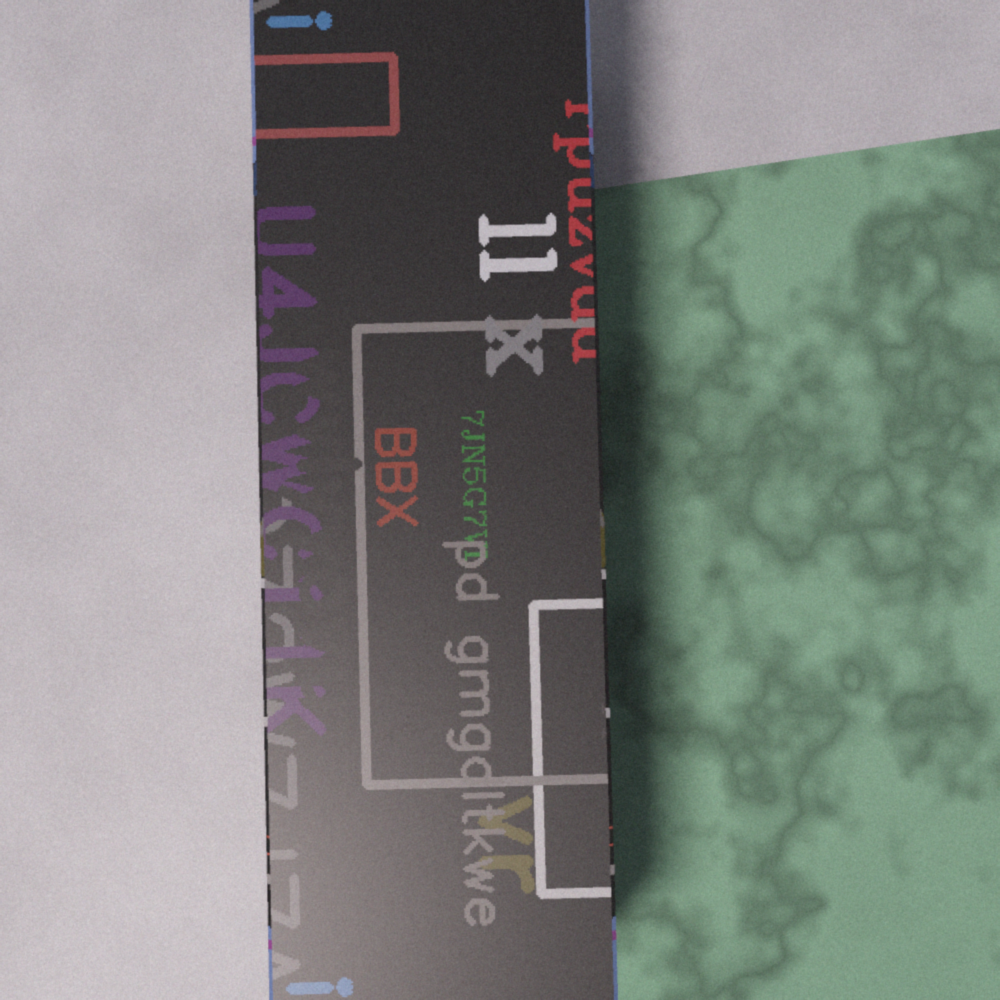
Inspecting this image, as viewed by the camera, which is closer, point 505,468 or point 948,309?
point 505,468

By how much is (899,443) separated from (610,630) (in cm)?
7.9

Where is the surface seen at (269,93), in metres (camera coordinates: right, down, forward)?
(-0.044, -0.078, 0.352)

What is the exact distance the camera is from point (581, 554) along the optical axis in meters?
0.35

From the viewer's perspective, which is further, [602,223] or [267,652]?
[602,223]

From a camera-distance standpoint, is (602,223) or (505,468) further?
(602,223)

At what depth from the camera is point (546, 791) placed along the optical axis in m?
0.34

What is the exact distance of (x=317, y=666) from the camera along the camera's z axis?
346mm

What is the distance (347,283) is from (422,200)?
0.02m

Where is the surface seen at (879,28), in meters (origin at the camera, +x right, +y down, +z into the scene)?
(0.088, -0.109, 0.426)

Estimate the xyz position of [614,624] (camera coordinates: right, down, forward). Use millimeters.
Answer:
(26, 28, 419)

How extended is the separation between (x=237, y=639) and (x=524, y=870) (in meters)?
0.10

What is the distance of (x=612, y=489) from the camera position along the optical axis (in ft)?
1.38

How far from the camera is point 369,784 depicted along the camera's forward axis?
34.5cm

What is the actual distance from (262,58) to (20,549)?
13.3 cm

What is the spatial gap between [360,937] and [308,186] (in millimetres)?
142

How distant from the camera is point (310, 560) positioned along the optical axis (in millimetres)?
347

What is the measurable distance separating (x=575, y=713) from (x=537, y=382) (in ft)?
0.21

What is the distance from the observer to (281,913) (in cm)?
34.4

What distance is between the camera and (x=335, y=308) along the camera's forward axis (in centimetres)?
35.0

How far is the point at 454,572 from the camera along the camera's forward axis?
1.139ft
